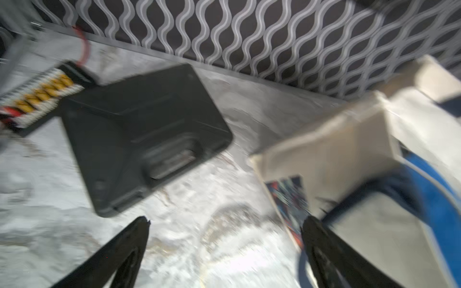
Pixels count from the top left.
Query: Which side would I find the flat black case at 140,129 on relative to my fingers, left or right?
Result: Left
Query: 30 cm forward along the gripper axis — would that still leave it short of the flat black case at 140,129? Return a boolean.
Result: False
